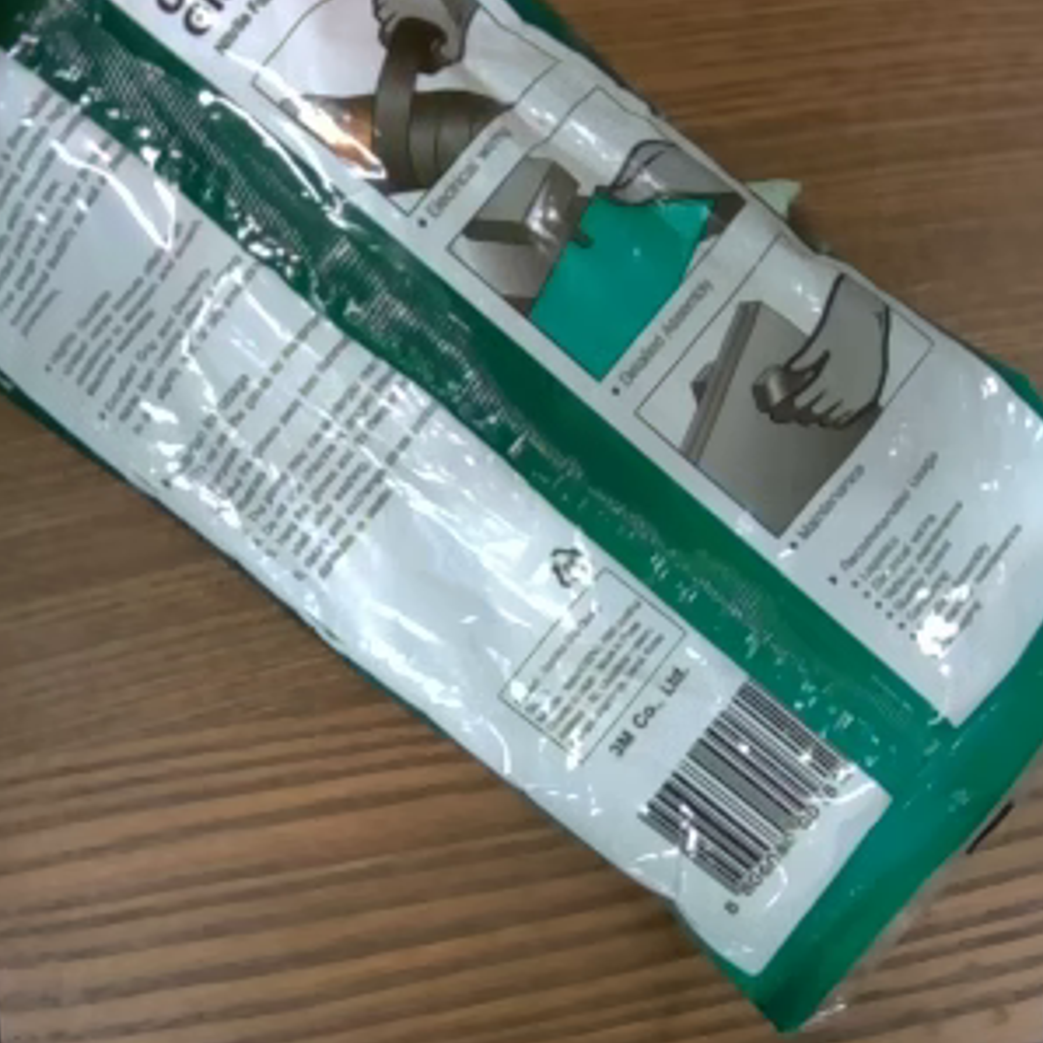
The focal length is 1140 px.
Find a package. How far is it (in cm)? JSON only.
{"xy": [715, 544], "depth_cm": 22.5}
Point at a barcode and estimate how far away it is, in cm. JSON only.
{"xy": [754, 782], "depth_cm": 23.2}
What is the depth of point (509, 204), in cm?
21.6
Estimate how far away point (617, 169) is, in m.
0.220
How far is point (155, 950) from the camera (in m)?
0.246
